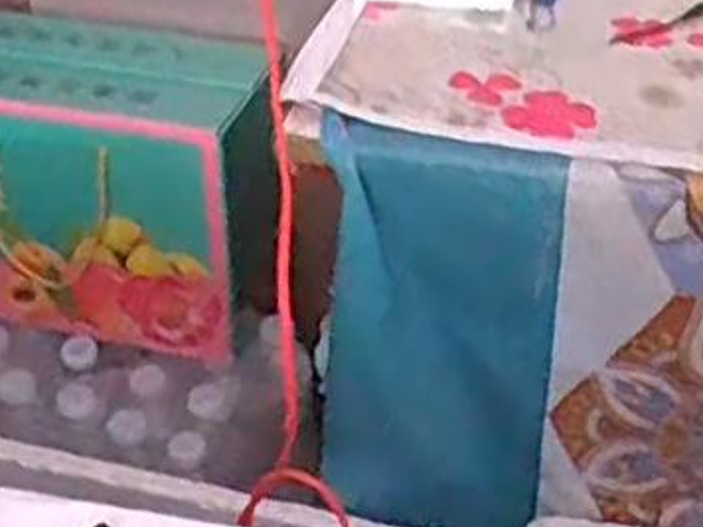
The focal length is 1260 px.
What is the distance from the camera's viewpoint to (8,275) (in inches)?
44.27

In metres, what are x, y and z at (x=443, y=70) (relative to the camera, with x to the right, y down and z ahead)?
(0.065, -0.136, 0.887)

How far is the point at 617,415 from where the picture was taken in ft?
3.008

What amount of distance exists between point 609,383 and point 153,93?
426 mm

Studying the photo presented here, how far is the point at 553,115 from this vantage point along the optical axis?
86.2cm

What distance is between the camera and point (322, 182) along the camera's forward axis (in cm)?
86.4

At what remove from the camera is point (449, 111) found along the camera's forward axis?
0.855 m

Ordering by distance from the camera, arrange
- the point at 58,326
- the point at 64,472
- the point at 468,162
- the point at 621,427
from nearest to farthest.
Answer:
the point at 468,162, the point at 621,427, the point at 64,472, the point at 58,326

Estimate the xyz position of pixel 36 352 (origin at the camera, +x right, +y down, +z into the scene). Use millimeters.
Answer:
(-280, 79, 1131)

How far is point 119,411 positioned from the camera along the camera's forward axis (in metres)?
1.078

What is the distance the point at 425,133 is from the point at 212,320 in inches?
12.47

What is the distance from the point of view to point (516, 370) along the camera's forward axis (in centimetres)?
91.1

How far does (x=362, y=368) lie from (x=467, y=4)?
0.290m

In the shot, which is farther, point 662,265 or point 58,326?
point 58,326

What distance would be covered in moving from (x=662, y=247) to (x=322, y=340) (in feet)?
0.845

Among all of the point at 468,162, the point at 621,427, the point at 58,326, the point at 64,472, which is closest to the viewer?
the point at 468,162

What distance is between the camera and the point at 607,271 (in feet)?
2.775

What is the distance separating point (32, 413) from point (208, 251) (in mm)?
217

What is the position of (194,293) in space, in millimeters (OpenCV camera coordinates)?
(-132, 25, 1067)

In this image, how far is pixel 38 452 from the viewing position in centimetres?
103.6

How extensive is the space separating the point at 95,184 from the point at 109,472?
233 millimetres

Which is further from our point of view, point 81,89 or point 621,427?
point 81,89

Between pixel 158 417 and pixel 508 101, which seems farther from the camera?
pixel 158 417
